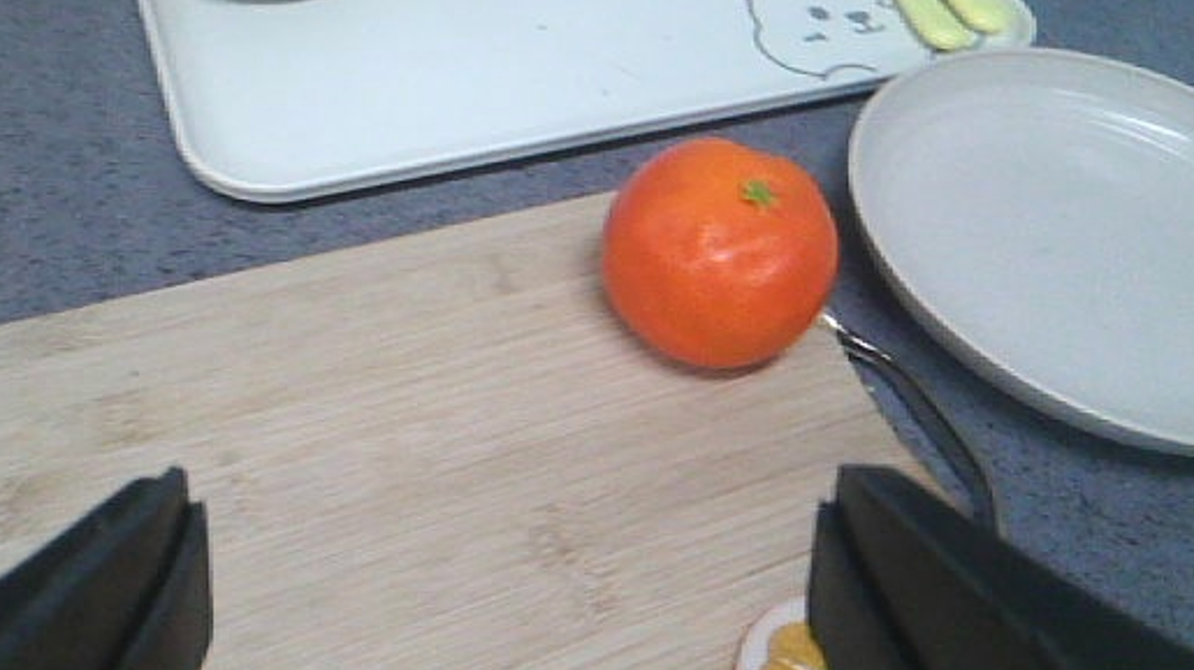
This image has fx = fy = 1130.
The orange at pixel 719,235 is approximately 7.0 cm in width.
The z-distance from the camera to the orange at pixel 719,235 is 33.2 cm.
